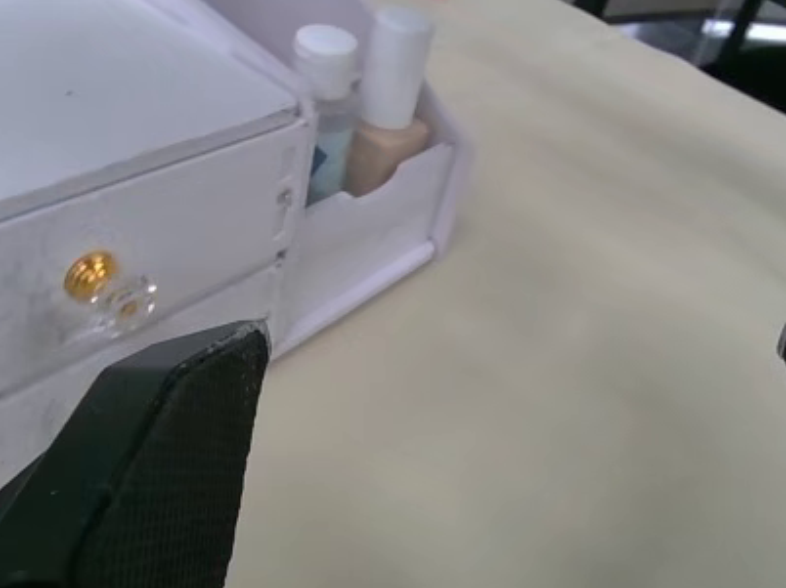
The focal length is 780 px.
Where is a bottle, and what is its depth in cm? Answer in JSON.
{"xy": [388, 137], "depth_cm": 32.2}
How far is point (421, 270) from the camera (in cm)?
37.9
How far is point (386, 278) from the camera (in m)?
0.347
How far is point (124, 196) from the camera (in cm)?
19.0
